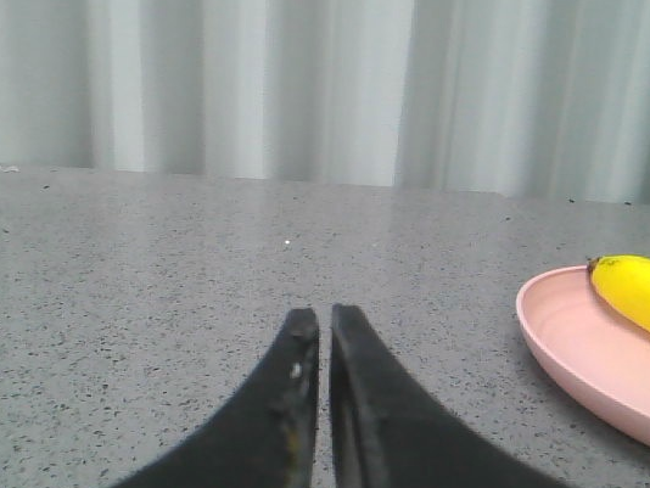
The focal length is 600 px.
Could you check which is nearer to the camera, the spot at (464, 307) or the spot at (171, 407)? Answer: spot at (171, 407)
The spot at (357, 174) closer than the spot at (134, 381)? Answer: Nope.
From this vantage point, how far off is the spot at (466, 366) (cm)? Number only. Answer: 33.9
What is the true 3D distance from the spot at (464, 307) to the spot at (296, 433) (cm)? Number only. Answer: 35.4
Is the spot at (65, 438) more remote from the camera than the spot at (296, 433)? Answer: Yep.
Using depth, how far is the spot at (357, 174) from the spot at (171, 407) (cm)? Number only. Answer: 48.2
